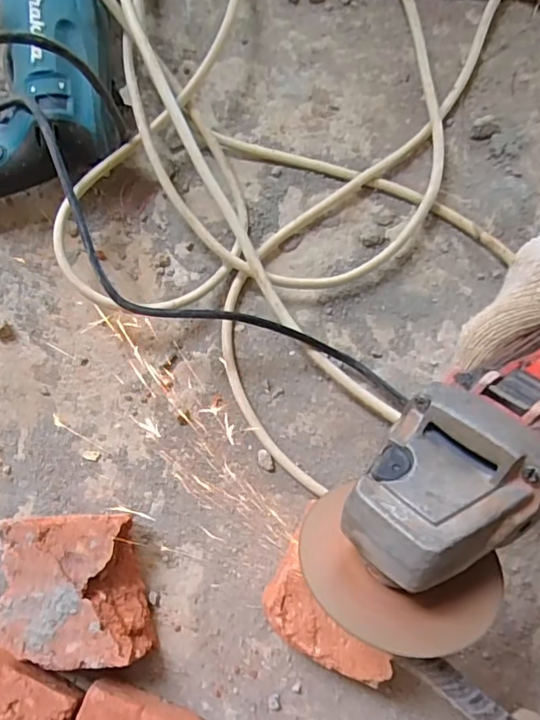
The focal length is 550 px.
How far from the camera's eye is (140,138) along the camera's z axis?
1.511 ft

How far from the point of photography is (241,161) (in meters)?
0.504

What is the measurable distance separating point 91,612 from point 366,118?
0.471m

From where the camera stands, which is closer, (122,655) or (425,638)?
(425,638)

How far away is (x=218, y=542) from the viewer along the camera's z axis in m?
0.430

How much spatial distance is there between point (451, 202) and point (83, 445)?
375 millimetres

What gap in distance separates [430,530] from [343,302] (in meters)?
0.282

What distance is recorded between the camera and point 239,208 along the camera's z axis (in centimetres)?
49.4

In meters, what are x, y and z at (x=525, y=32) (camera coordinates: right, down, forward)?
(0.211, -0.281, 0.551)

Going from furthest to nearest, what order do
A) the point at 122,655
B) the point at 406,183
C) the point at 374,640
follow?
the point at 406,183 > the point at 122,655 > the point at 374,640

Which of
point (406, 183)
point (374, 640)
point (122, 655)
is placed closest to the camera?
point (374, 640)

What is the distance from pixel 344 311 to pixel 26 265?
28.0 cm

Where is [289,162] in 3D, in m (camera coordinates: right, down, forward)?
(0.008, -0.168, 0.506)

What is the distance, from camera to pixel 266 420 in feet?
1.492

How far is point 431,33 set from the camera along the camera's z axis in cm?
54.5

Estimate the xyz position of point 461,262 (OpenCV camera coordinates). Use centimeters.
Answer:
(15.0, -7.5, 50.1)

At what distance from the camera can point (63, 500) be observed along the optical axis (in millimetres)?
421

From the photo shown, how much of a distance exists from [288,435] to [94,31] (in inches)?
14.31

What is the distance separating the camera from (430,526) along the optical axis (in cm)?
22.6

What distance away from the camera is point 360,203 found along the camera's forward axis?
504 mm

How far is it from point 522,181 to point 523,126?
0.050 m

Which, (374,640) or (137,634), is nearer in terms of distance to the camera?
(374,640)
